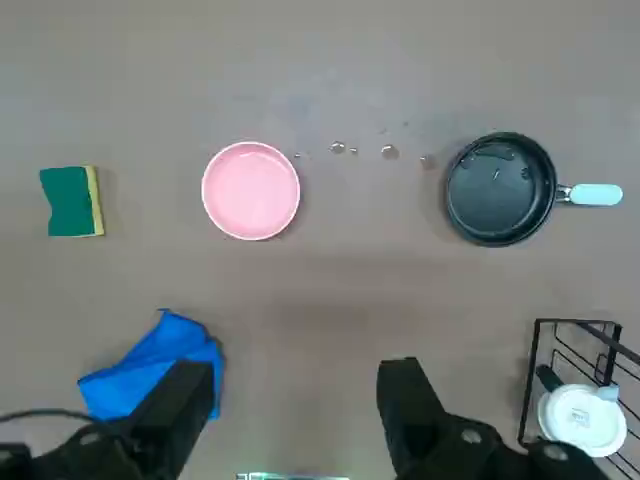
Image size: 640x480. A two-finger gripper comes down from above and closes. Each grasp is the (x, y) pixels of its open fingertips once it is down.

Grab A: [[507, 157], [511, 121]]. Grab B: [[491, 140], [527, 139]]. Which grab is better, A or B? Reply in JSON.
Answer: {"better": "A", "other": "too_narrow"}

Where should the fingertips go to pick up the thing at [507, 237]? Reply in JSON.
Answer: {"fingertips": [[528, 168], [552, 155]]}

